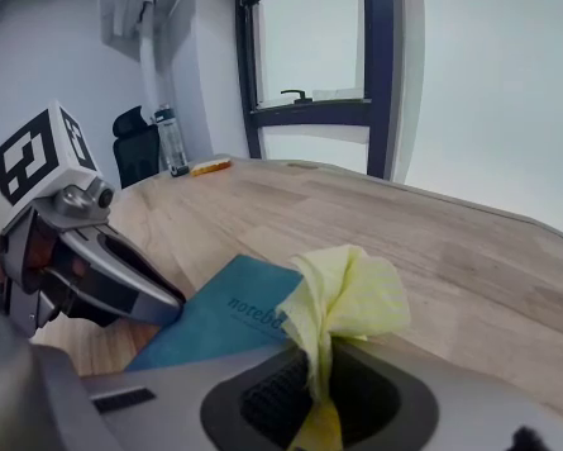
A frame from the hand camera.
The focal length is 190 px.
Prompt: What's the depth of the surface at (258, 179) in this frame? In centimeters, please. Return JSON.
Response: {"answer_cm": 48.2}

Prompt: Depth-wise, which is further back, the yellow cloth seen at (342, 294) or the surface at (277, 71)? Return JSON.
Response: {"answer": "surface at (277, 71)"}

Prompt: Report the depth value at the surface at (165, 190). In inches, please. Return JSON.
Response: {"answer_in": 21.7}

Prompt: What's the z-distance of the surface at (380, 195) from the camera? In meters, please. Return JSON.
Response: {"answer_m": 0.315}

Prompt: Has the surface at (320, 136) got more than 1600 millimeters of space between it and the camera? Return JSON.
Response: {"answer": false}

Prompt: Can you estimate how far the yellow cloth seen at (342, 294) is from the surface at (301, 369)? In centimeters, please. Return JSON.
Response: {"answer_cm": 4.5}

